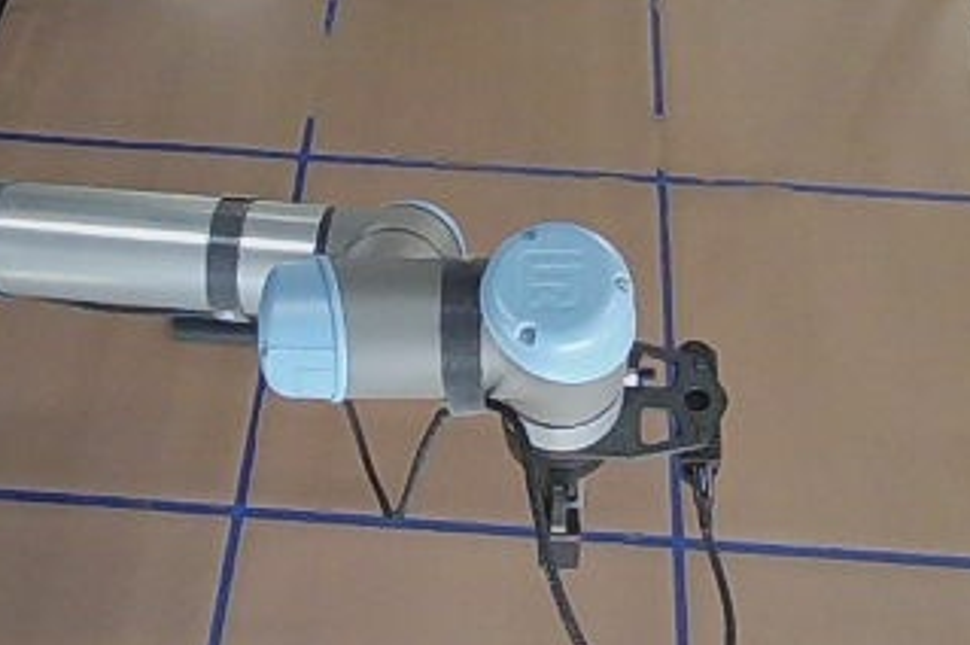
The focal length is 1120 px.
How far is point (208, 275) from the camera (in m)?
0.70
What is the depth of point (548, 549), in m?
0.72
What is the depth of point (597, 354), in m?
0.54
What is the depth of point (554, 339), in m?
0.54
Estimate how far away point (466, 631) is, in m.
0.96
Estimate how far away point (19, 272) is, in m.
0.72
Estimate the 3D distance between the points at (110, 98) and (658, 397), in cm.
85.3
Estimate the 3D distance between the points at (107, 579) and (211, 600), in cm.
9.5
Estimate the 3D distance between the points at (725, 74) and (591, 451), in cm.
76.1
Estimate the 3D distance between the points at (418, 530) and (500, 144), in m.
0.45
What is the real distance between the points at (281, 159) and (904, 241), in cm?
68.0
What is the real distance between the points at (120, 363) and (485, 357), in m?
0.65
